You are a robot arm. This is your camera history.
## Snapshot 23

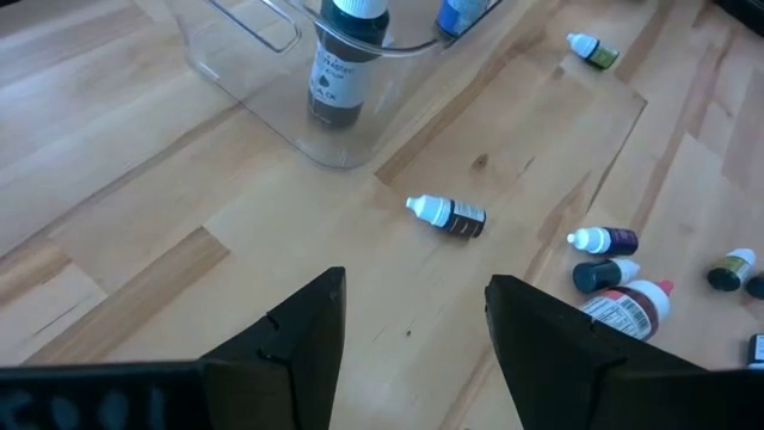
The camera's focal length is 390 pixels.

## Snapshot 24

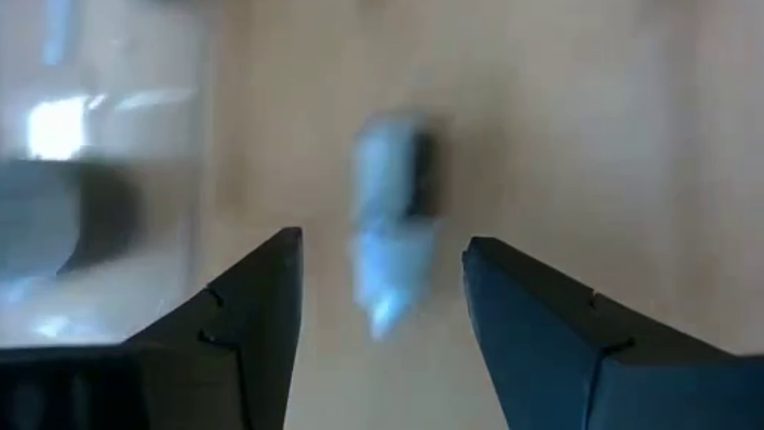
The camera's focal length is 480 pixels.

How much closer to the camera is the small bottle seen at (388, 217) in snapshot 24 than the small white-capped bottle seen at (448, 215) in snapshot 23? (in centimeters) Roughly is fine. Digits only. 12
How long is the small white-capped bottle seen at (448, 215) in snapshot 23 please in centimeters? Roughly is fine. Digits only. 5
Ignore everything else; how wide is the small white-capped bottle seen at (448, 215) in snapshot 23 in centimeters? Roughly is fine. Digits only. 2
